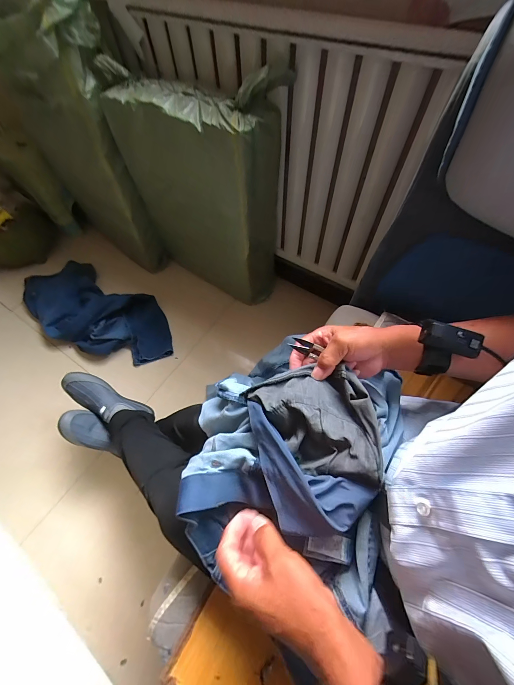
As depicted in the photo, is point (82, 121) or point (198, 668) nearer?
point (198, 668)

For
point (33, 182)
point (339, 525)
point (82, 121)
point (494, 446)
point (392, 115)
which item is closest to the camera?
point (494, 446)

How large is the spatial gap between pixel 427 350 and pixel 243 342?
100.2 centimetres

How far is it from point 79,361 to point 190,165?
2.768 ft

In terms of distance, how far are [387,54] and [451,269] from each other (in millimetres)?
429

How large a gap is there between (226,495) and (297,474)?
0.11 m

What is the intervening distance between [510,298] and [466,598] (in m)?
0.48

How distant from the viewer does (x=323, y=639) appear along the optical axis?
0.23m

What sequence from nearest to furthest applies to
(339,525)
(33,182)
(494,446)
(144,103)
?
(494,446) → (339,525) → (144,103) → (33,182)

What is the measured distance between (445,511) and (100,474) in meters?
0.99

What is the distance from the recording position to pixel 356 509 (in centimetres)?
33.2

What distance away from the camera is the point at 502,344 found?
36.1 centimetres

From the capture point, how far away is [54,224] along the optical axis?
4.615ft

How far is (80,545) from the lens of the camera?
0.79 meters

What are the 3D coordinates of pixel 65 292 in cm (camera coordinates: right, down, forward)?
(-82.9, -21.6, 118.9)

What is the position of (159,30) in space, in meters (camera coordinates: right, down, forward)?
(-0.259, -0.829, 0.729)

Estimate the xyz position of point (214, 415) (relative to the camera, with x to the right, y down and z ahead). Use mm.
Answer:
(-64, 111, 418)

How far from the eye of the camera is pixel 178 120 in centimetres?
67.5

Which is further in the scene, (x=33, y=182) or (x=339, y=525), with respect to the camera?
(x=33, y=182)

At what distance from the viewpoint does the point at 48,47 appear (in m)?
0.67

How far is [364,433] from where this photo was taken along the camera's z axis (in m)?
0.35

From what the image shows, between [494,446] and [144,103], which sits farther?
[144,103]

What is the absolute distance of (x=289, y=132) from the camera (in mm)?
785
